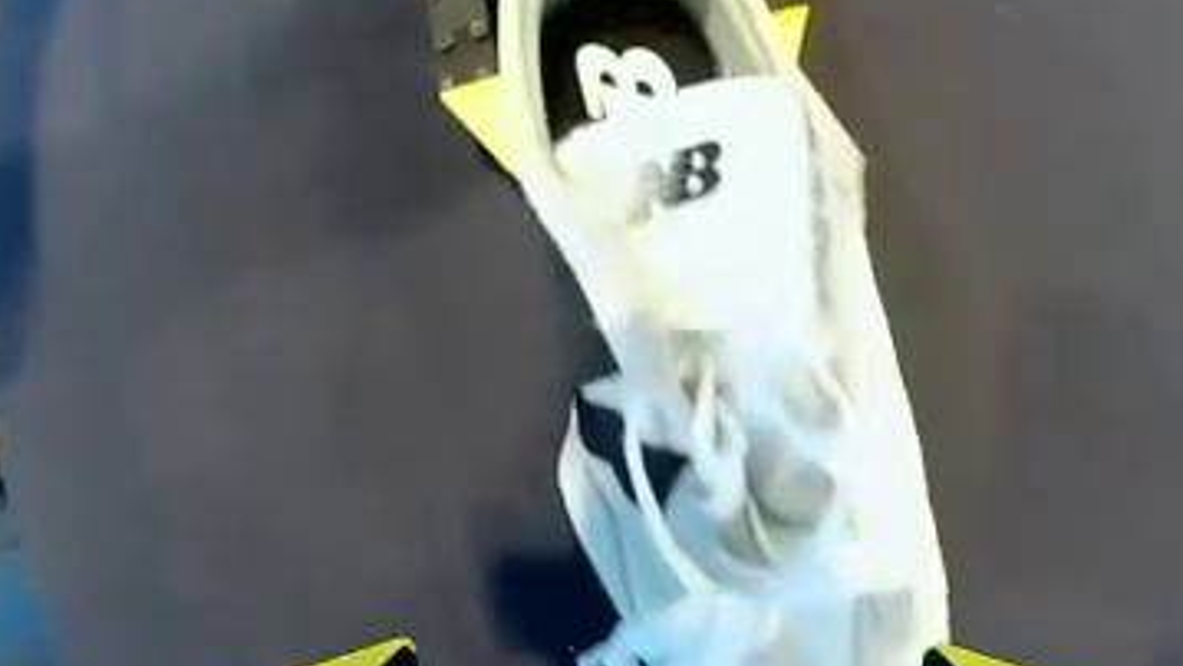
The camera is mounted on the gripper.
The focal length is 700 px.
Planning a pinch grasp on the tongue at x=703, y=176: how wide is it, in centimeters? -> Roughly 4.4 cm.
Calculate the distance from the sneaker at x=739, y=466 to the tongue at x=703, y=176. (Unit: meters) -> They're about 0.063 m apart.
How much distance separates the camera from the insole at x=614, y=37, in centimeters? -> The depth is 20.2 cm.
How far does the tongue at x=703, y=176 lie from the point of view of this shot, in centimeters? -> 13.3 cm.
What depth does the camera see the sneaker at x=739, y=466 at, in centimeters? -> It's 15.3 cm away.
